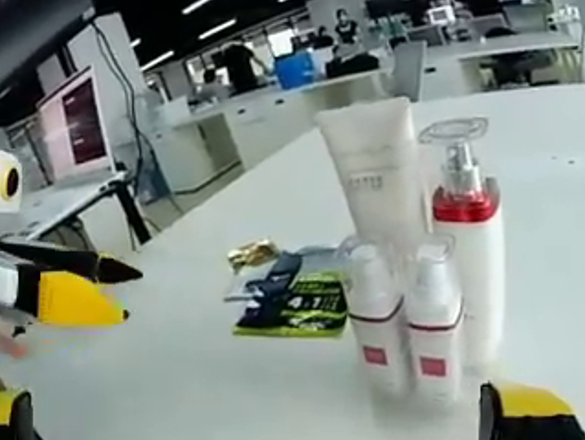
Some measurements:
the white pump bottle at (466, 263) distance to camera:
0.21 metres
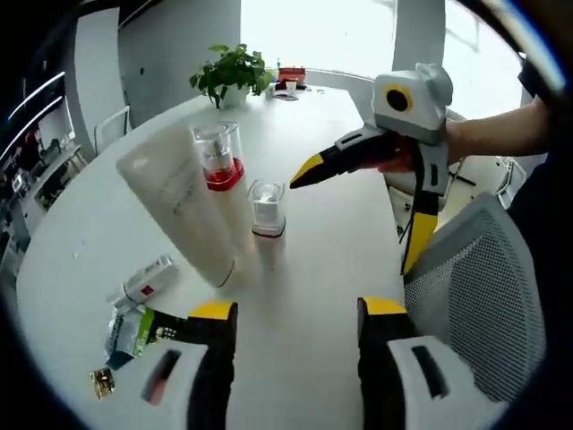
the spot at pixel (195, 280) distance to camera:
0.21 metres
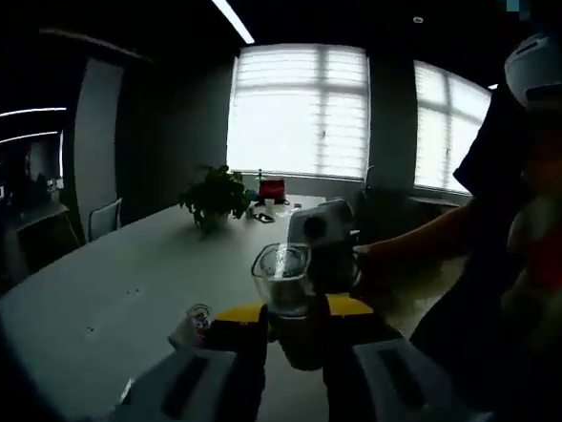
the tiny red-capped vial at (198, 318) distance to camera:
0.27 metres
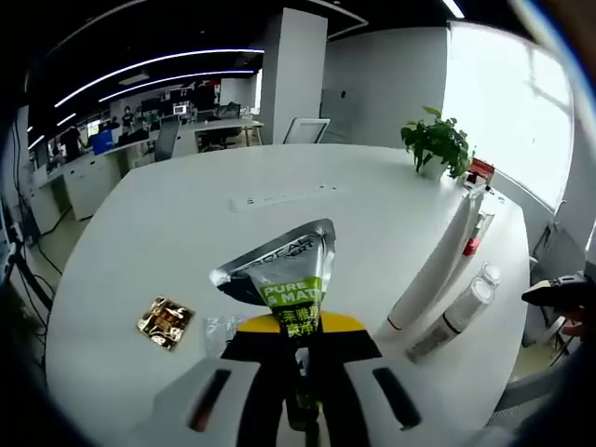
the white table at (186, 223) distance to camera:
0.35 metres
